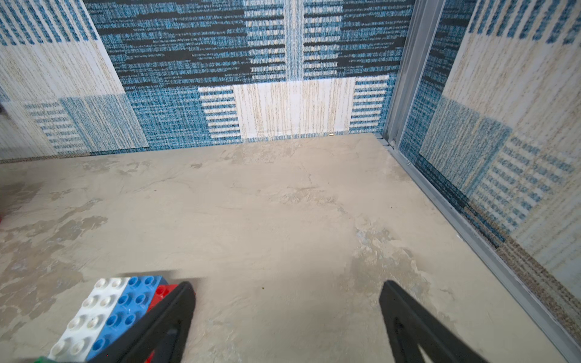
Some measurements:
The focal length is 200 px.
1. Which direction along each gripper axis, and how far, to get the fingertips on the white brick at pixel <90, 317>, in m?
left by 0.18, down by 0.10, forward by 0.05
